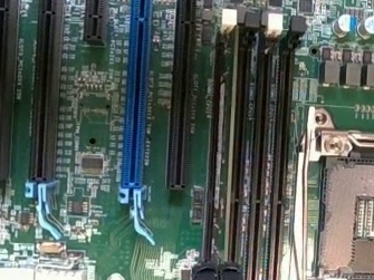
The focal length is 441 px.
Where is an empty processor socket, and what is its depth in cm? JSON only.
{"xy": [371, 208], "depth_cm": 21.3}
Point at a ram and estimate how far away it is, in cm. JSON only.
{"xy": [217, 140], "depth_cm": 20.7}
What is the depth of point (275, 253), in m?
0.209
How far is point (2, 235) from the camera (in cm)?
20.3
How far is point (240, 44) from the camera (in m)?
0.202
